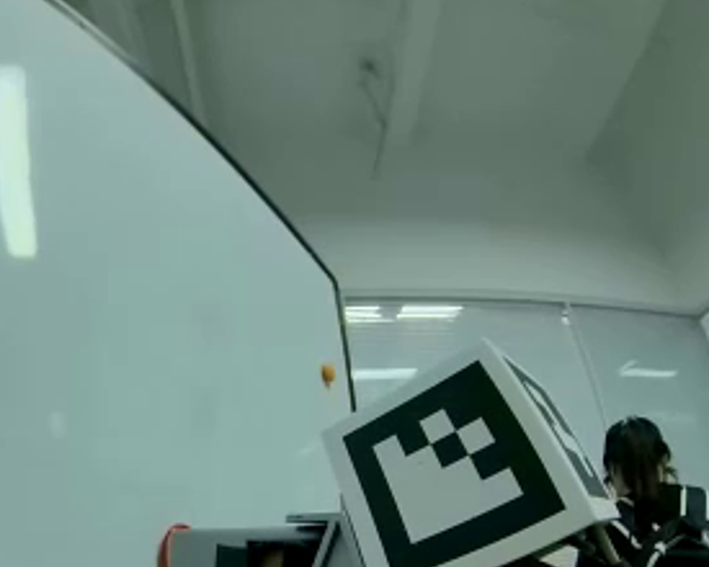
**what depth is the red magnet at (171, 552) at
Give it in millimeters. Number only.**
151

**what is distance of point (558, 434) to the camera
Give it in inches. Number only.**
4.9

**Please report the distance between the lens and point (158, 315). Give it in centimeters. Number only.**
26.1

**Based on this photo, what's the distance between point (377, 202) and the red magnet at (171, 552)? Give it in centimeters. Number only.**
240.2

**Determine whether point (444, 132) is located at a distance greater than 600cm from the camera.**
no

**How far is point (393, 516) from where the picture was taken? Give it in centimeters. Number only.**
10.5

